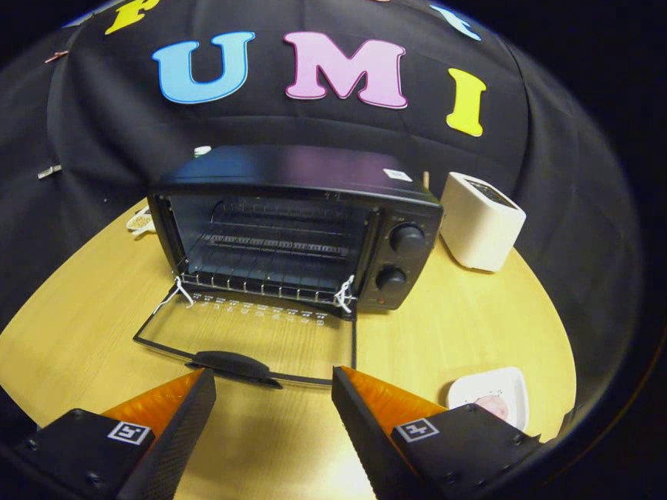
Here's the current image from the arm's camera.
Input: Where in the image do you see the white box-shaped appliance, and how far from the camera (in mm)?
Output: column 480, row 220, 429 mm
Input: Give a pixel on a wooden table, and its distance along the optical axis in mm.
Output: column 85, row 329, 238 mm
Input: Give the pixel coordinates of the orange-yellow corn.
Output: The camera can't see the orange-yellow corn from here.
